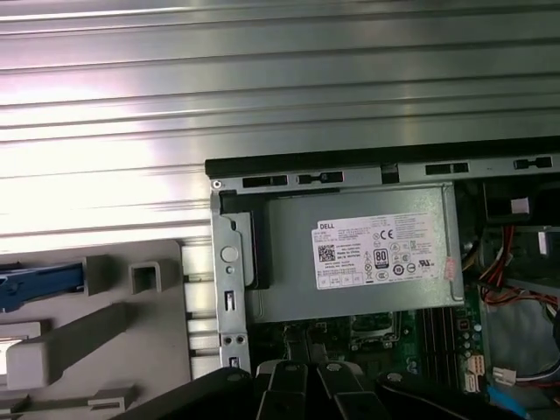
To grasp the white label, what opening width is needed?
4.3 cm
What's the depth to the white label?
21.7 cm
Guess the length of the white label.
7.6 cm
